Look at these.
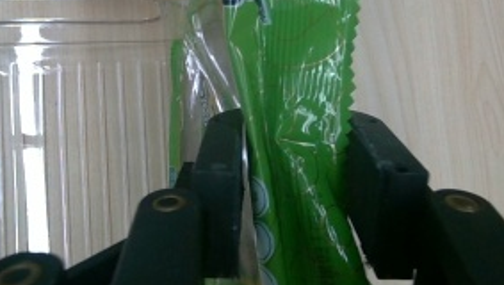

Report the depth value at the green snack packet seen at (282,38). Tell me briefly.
8.4 cm or so.
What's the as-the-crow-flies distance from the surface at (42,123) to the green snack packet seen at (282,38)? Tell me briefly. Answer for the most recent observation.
About 16.9 cm apart.
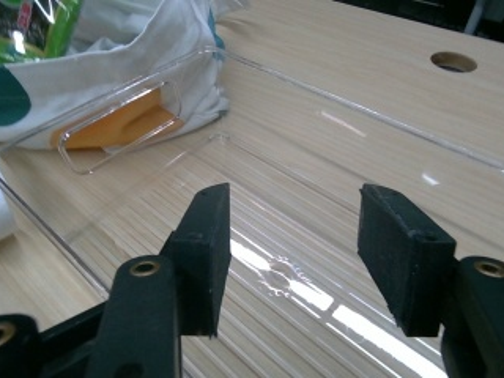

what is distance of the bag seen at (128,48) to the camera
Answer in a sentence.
I'd estimate 20.8 cm.
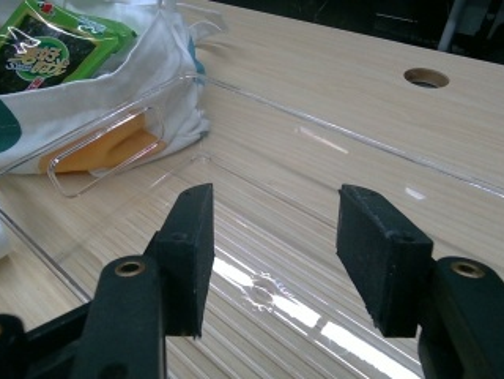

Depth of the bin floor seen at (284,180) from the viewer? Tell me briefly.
28.2 cm, roughly.
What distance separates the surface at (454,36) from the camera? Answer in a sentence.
The surface at (454,36) sits about 117.0 cm away.
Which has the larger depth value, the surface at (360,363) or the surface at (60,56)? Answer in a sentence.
The surface at (60,56) is the farther one.
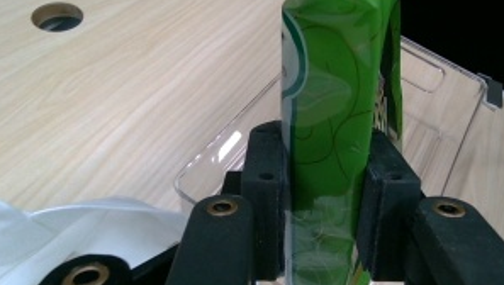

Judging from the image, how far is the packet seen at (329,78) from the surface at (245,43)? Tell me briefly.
approx 36.8 cm
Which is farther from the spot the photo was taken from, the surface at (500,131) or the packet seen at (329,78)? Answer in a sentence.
The surface at (500,131) is deeper.
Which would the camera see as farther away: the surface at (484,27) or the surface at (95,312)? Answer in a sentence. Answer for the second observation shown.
That would be the surface at (484,27).
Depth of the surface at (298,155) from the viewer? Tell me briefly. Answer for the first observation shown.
Approximately 8.3 cm.
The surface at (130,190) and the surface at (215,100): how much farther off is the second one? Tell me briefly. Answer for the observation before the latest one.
Just about 9.7 cm.
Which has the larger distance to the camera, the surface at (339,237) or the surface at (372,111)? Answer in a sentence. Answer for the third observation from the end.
The surface at (372,111), it's more distant.
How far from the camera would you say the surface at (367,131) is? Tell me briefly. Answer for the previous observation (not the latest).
Around 32.6 cm.
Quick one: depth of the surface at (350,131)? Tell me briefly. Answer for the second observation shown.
29.6 cm.
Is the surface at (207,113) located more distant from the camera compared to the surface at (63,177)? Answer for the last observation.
yes
